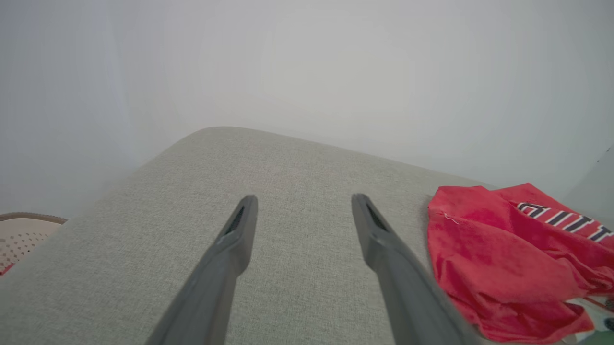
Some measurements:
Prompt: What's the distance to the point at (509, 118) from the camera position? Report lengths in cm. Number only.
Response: 58.7

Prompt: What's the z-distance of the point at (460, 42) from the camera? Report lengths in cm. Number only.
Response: 51.0

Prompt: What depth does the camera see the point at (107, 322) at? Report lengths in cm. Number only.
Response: 16.8

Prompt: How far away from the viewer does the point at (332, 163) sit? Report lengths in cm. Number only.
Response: 41.7

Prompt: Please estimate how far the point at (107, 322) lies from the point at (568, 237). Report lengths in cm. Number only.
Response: 43.6

